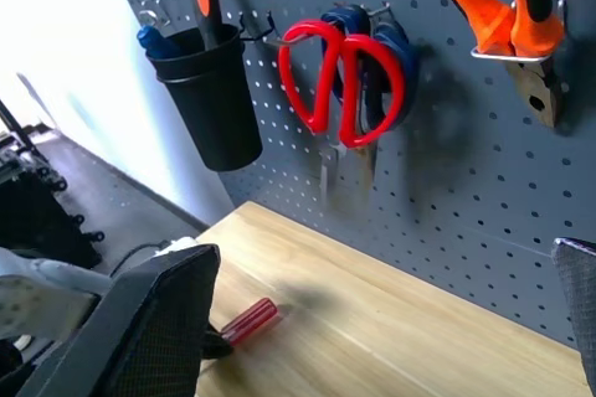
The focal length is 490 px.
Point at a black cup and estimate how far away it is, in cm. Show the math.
Pixel: (206, 81)
Edges: (189, 30), (231, 171)
Apparent size = sqrt((231 - 189)^2 + (171 - 30)^2) = 147 px
Physical size: about 13.1 cm
Distance = focal length * physical size / apparent size = 490 * 13.1 / 147 = 43.7 cm
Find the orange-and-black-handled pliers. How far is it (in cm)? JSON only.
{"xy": [520, 36], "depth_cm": 22.0}
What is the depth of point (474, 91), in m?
0.315
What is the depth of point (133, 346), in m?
0.064
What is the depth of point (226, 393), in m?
0.493
